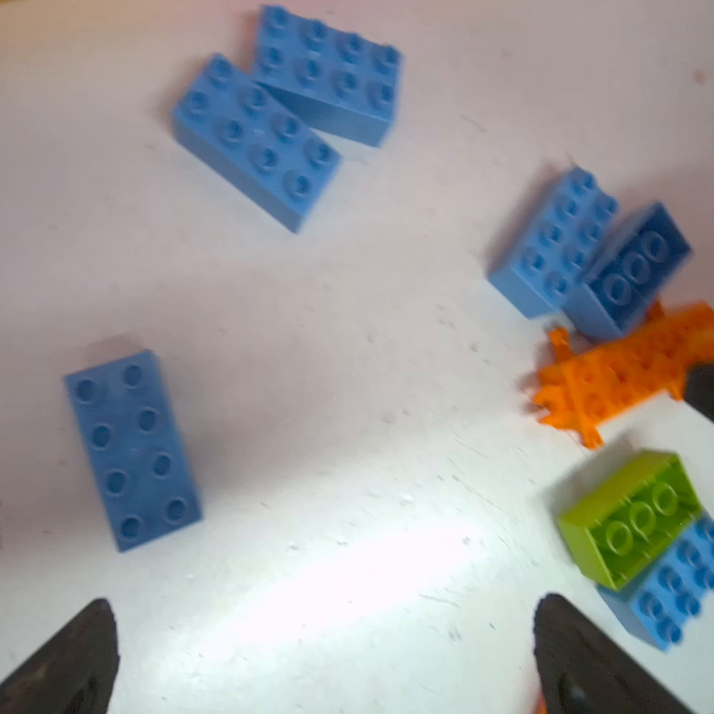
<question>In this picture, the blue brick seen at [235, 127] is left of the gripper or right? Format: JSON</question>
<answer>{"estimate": "left"}</answer>
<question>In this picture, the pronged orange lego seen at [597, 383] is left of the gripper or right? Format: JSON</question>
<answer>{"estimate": "right"}</answer>
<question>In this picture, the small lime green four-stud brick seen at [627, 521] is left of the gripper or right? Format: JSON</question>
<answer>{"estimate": "right"}</answer>
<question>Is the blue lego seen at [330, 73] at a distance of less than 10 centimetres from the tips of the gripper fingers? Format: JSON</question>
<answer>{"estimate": false}</answer>
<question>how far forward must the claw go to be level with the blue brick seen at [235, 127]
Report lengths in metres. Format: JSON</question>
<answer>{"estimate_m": 0.133}</answer>
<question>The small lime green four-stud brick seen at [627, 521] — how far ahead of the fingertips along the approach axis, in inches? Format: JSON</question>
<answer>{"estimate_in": 3.7}</answer>
